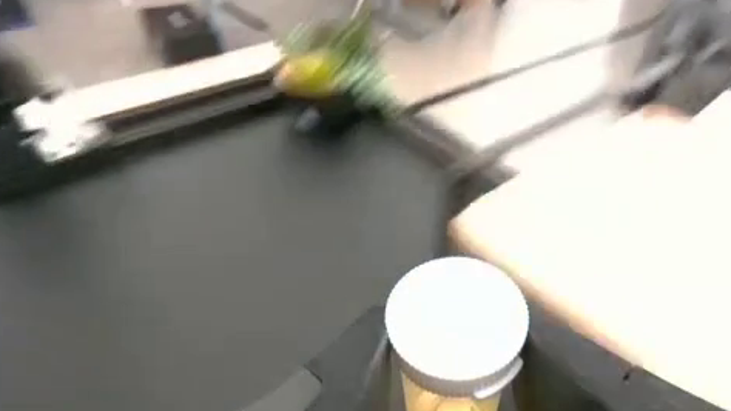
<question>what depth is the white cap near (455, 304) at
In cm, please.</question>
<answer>9.2 cm.</answer>
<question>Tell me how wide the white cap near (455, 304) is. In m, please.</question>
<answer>0.025 m.</answer>
